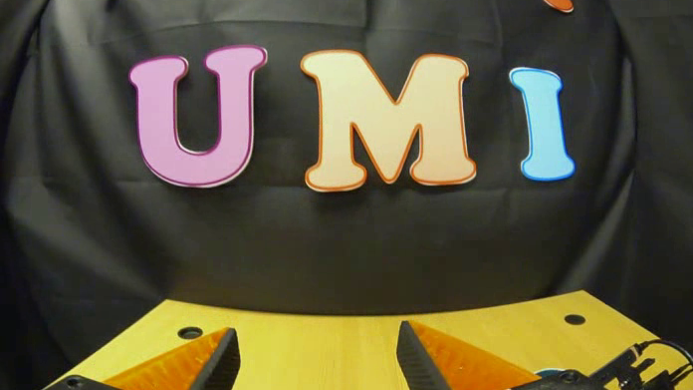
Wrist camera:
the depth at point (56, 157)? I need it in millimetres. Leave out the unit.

529

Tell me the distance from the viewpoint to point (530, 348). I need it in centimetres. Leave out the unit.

53.1

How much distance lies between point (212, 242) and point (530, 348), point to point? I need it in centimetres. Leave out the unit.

73.4

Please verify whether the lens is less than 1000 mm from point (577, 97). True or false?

True.

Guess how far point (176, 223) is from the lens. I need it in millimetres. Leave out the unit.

592

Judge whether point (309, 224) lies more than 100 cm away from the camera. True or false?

False.

